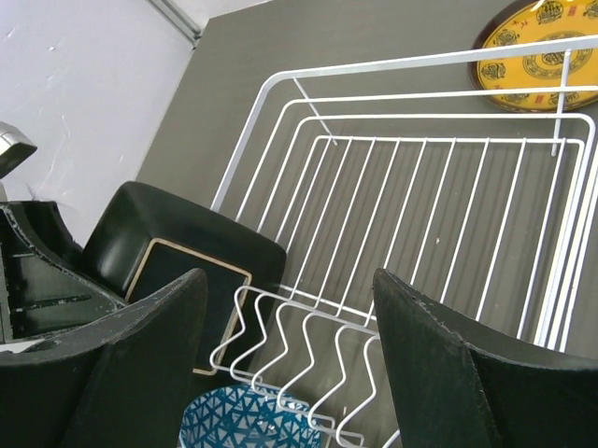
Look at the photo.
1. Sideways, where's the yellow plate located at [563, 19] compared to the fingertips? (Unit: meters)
0.27 m right, approximately.
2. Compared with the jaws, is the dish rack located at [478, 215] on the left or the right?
The dish rack located at [478, 215]? right.
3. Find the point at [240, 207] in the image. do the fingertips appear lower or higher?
The fingertips are lower in the image.
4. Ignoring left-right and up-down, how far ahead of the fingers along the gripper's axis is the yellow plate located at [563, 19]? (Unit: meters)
The yellow plate located at [563, 19] is 0.31 m ahead.
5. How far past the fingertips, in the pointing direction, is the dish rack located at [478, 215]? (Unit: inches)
6 in forward.
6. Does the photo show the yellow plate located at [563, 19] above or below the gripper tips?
The yellow plate located at [563, 19] appears above the gripper tips in the photo.
